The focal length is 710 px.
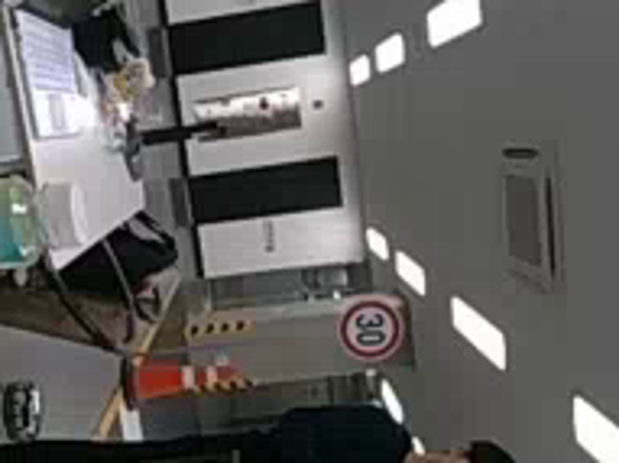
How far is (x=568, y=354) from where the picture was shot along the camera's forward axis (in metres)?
4.207

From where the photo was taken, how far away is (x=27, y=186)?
412 millimetres

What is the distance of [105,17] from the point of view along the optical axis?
5.534 ft

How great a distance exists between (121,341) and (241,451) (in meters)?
0.564

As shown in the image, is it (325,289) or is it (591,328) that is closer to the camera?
(591,328)

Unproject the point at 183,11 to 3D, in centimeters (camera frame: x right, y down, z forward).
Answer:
(-156.9, -270.1, 860.2)

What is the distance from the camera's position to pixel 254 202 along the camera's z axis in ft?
30.962

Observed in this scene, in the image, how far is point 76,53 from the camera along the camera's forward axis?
1.635 meters

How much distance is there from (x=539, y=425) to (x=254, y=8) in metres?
6.021

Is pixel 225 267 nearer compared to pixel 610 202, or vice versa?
pixel 610 202

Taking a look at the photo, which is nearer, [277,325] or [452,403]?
[452,403]

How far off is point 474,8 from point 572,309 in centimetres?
207.7

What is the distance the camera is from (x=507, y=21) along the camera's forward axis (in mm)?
4571

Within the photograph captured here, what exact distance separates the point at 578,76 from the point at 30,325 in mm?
3162

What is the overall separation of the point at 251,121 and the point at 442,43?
3.750m

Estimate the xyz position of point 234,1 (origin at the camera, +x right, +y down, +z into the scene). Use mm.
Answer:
(-937, -2790, 8642)

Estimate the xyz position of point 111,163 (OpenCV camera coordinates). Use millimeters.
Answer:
(-558, -193, 1931)

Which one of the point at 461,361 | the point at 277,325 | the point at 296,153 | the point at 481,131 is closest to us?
the point at 481,131

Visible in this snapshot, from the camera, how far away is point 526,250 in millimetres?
4634

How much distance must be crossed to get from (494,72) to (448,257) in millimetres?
1818

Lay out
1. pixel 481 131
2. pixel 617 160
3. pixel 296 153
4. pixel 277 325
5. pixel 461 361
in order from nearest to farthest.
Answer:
pixel 617 160 → pixel 481 131 → pixel 461 361 → pixel 277 325 → pixel 296 153

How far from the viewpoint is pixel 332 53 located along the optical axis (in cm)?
902.9

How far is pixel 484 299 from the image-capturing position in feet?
17.937
